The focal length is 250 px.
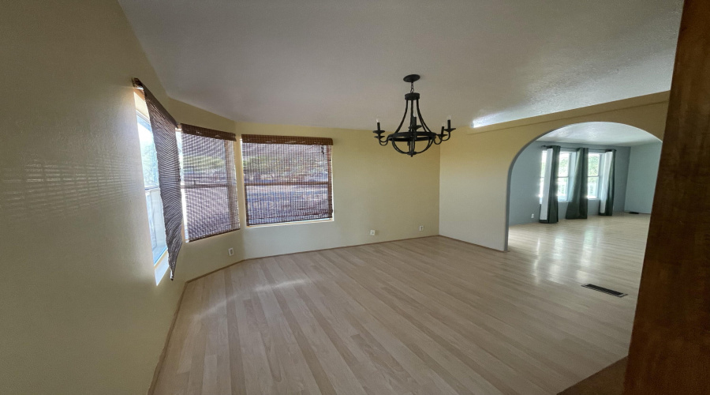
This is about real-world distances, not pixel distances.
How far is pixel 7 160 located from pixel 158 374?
183 cm

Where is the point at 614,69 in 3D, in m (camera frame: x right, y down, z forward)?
(2.26, -1.12, 2.18)

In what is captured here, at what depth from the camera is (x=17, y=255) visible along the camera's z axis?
660mm

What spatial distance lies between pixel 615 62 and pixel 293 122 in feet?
12.0

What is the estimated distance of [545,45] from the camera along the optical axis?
5.79ft

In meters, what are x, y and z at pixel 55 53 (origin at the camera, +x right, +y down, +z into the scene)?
(-1.04, -0.50, 0.87)

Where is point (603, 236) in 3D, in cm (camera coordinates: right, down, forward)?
(549, 86, 553)

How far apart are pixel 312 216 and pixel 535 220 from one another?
6574mm

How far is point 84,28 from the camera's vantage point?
1.07 m

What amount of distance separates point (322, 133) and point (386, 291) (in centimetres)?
286

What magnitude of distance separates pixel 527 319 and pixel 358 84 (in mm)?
2780

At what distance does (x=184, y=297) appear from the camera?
2885mm

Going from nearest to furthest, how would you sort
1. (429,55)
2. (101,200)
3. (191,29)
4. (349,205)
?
1. (101,200)
2. (191,29)
3. (429,55)
4. (349,205)

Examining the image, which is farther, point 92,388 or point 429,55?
point 429,55

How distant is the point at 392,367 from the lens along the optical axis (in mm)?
1839

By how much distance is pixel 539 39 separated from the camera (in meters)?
1.70

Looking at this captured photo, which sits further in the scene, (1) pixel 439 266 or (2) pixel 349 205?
(2) pixel 349 205

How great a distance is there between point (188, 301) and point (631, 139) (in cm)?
1065

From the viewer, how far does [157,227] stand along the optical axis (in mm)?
2344

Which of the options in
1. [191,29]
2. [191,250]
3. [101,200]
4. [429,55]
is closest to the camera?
[101,200]

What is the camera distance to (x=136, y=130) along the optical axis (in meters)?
1.66

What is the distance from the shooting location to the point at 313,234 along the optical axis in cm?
459

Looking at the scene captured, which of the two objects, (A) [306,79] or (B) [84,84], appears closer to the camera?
(B) [84,84]
